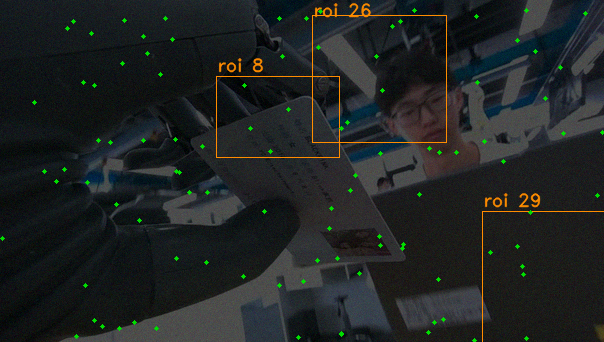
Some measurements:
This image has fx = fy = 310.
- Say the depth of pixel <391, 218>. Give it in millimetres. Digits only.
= 242
